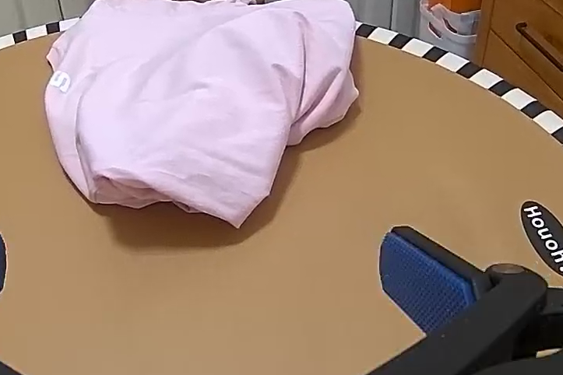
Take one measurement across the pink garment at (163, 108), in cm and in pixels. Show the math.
Physical span ≈ 28.0 cm
Opposite edges: (45, 107), (345, 112)
Span in pixels = √((345 − 45)² + (112 − 107)²) = 300 px
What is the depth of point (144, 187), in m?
0.415
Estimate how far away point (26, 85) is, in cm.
63.5
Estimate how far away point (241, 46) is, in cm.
50.9
